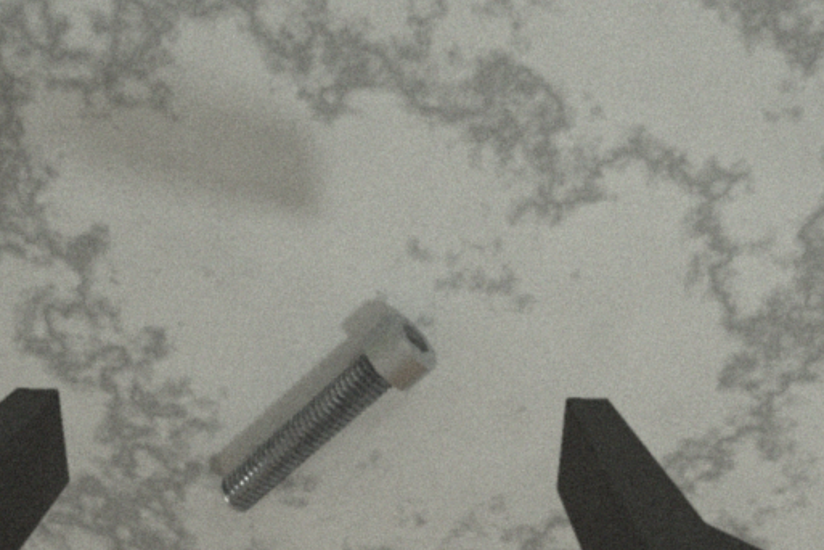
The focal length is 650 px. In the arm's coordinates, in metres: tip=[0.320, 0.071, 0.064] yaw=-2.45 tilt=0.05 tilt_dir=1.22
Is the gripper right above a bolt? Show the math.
Bolt: pixel (333, 409)
Spot straight below the gripper: (362, 231)
Offset right in the picture ≈ -0.008 m
Offset up in the picture ≈ -0.060 m
Picture right, in the arm's axes = (cos(yaw), sin(yaw)) = (cos(-2.45), sin(-2.45)) = (-0.770, -0.638)
Picture up, in the arm's axes = (-sin(yaw), cos(yaw)) = (0.638, -0.770)
Move = offset right * picture right + offset up * picture up = -0.008 * (-0.770, -0.638) + (-0.060) * (0.638, -0.770) = (-0.032, 0.051) m
Target = tip + move = (0.320, 0.071) + (-0.032, 0.051) = (0.288, 0.122) m
Length of the move = sqrt((-0.032)^2 + 0.051^2) = 0.060 m
Lined up (within 0.02 m)? 0.060 >= 0.02, so no
